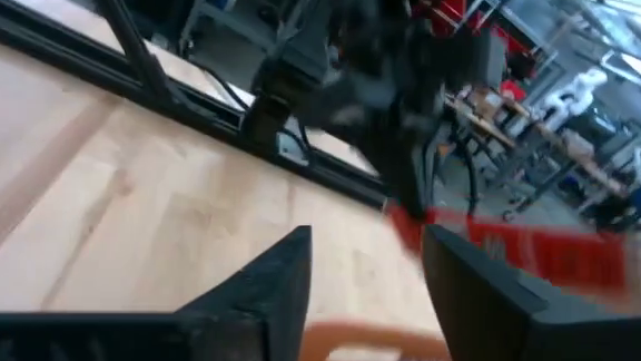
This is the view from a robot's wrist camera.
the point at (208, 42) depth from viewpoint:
245.4 centimetres
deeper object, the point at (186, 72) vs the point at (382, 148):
The point at (186, 72)
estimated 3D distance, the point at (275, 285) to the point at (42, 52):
49.3 centimetres
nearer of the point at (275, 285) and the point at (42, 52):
The point at (275, 285)
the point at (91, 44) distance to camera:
46.5 centimetres
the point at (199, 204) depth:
39.4 centimetres
